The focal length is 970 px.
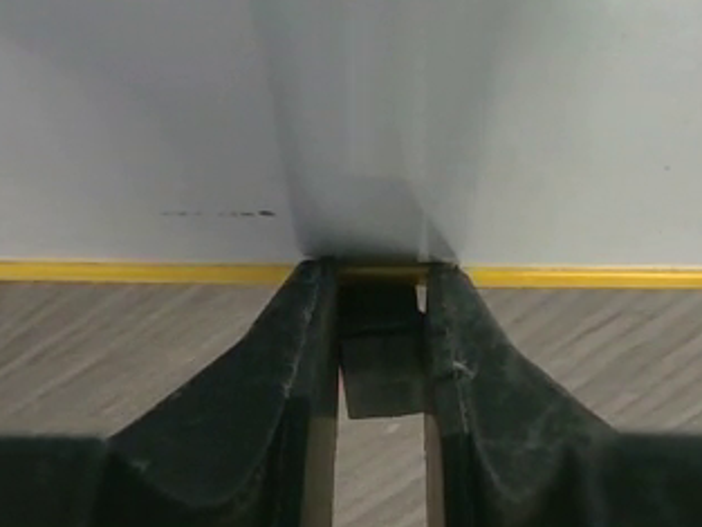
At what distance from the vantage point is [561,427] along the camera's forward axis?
0.087 m

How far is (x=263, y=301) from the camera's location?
183mm

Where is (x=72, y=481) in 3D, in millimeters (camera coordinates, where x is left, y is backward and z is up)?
(10, -38, -8)

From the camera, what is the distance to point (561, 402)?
91 millimetres

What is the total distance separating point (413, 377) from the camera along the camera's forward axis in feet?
0.453

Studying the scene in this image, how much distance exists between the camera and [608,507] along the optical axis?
1.36 inches

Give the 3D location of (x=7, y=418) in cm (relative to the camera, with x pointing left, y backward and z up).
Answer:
(6.6, -19.4, -2.9)

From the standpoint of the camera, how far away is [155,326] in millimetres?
185

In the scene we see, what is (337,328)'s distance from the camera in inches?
5.16

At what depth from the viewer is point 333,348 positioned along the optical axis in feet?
0.389

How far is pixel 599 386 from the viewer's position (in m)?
0.189

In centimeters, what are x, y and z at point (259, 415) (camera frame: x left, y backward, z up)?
(0.8, -8.8, -1.3)
